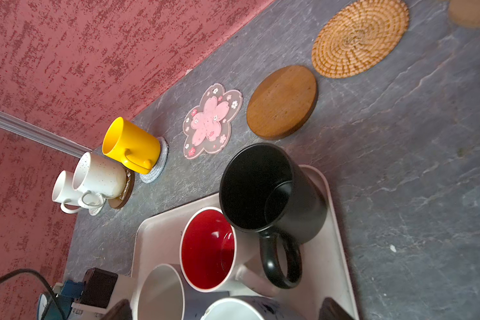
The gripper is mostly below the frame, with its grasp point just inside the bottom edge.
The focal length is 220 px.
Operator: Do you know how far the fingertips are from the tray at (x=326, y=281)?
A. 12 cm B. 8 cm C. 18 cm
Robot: C
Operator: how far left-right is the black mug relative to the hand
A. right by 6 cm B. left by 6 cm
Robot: A
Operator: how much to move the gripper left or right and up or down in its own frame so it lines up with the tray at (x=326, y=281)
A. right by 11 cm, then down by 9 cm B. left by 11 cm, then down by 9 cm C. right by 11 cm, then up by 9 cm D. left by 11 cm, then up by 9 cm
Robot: A
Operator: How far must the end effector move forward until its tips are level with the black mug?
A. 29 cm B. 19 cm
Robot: B
